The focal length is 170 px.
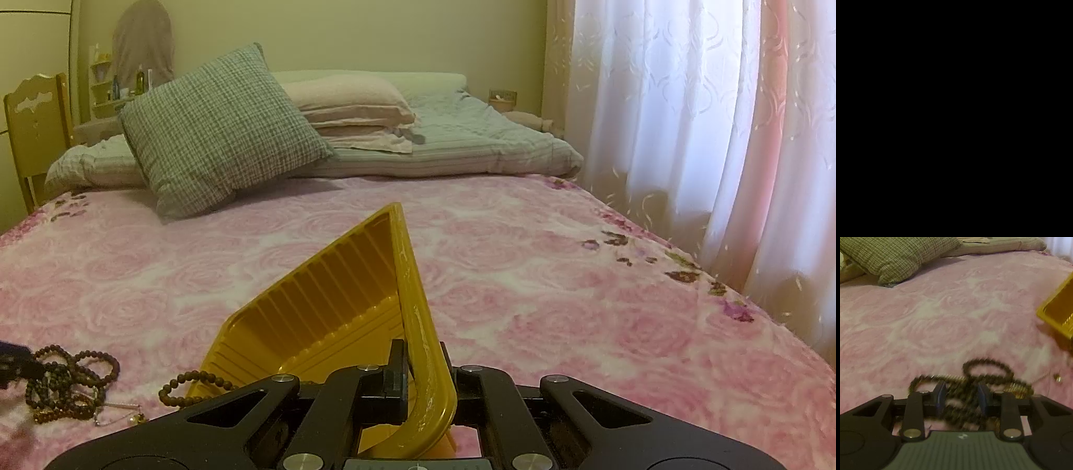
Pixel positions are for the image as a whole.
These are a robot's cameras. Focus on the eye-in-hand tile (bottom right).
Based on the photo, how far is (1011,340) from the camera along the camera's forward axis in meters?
0.274

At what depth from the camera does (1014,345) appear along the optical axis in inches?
10.42

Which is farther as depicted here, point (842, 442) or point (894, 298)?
point (894, 298)

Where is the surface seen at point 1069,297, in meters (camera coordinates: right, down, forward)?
(0.231, -0.111, 0.281)

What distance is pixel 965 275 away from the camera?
523mm

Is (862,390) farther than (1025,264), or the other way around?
(1025,264)

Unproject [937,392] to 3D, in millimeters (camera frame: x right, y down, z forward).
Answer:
(-12, 26, 112)

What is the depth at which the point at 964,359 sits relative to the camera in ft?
0.809

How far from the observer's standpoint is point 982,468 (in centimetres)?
4.4

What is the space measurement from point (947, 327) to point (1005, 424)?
0.847 ft

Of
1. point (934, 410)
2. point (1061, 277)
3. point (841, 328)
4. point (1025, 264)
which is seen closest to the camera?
point (934, 410)

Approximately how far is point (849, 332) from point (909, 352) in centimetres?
16.5

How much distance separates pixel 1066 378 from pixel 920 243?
1.932 ft

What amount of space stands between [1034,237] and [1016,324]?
96.4cm

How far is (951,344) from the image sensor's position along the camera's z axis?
10.84 inches

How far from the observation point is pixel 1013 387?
0.649 feet

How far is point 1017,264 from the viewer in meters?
0.638
